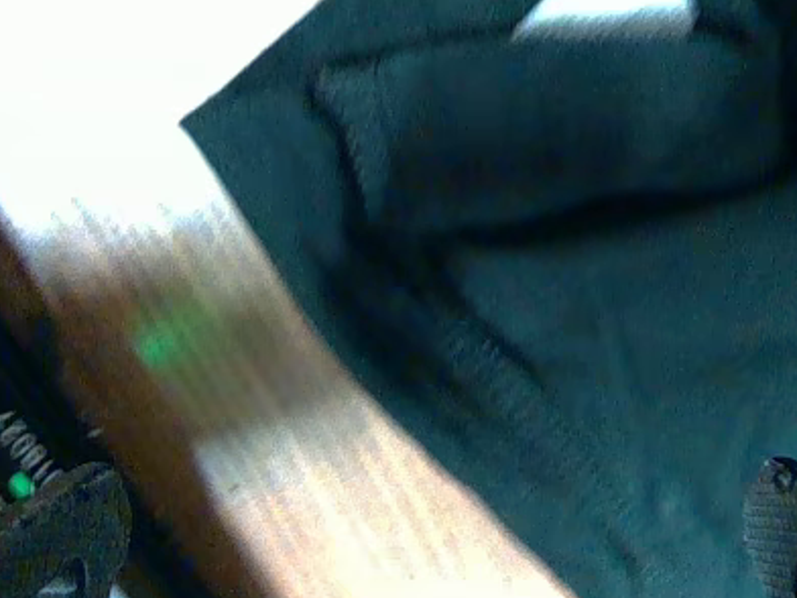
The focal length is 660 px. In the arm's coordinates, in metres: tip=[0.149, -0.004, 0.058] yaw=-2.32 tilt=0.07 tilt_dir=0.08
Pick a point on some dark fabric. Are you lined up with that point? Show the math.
Dark fabric: at (665, 261)
Going straight down, the gripper lands at: (451, 294)
Gap right in the picture ≈ 0.049 m
Gap up in the picture ≈ 0.011 m
Picture right, in the arm's axes = (cos(yaw), sin(yaw)) = (cos(-2.32), sin(-2.32)) = (-0.681, -0.732)
Picture up, in the arm's axes = (-sin(yaw), cos(yaw)) = (0.732, -0.681)
Move = gap right × picture right + gap up × picture up = 0.049 × (-0.681, -0.732) + 0.011 × (0.732, -0.681) = (-0.025, -0.043) m
New position = tip + move = (0.149, -0.004) + (-0.025, -0.043) = (0.124, -0.047) m
Length of the move = √((-0.025)² + (-0.043)²) = 0.050 m
Lined up (within 0.02 m)? 0.050 ≥ 0.02, so no
